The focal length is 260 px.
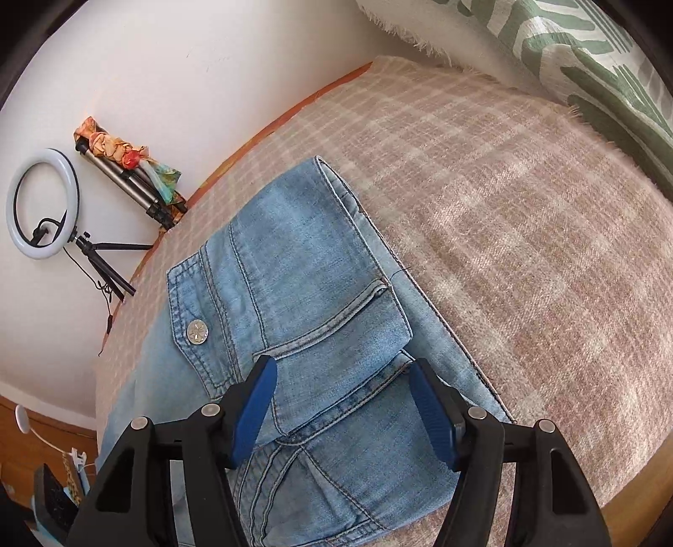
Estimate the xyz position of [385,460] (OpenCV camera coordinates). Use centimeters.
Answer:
(2.2, 8.2, 10.5)

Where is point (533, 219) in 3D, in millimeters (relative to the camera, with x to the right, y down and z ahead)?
(119, -44, 121)

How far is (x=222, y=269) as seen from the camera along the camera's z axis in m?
0.179

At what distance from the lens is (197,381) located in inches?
6.65

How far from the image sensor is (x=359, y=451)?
0.361ft

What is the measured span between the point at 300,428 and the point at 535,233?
0.568 ft

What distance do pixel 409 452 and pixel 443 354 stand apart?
0.169ft

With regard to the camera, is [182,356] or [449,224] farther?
[182,356]

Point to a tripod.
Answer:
(42, 202)

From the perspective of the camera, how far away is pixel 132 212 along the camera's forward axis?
0.430m

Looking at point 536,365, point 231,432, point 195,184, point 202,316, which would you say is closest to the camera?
point 231,432

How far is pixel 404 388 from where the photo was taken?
0.116 meters

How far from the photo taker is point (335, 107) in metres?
0.304

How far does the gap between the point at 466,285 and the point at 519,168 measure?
0.340 feet

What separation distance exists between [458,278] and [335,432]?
105 mm

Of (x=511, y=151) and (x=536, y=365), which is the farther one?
(x=511, y=151)

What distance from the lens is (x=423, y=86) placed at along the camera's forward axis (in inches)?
9.14

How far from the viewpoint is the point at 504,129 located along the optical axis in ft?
0.508
